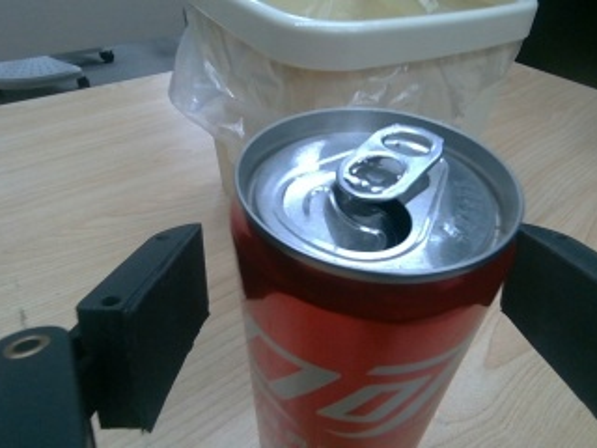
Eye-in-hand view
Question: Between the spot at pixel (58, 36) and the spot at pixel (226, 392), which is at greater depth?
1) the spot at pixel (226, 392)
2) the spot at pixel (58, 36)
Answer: 2

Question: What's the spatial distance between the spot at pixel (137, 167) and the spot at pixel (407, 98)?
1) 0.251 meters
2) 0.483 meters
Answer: 1

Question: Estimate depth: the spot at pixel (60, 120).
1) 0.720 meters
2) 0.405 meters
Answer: 2

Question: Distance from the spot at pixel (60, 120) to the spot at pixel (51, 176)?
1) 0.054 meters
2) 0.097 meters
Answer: 2

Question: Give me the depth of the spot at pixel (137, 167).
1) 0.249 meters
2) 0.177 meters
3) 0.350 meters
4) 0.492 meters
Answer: 3

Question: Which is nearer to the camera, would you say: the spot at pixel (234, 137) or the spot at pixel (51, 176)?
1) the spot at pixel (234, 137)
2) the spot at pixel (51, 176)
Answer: 1

